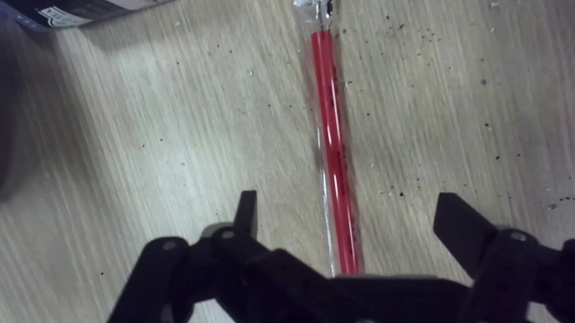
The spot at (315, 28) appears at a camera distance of 193 mm.
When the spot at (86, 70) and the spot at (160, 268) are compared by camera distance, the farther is the spot at (86, 70).
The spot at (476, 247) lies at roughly 128 mm from the camera.
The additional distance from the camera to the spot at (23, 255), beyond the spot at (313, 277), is 176 mm.
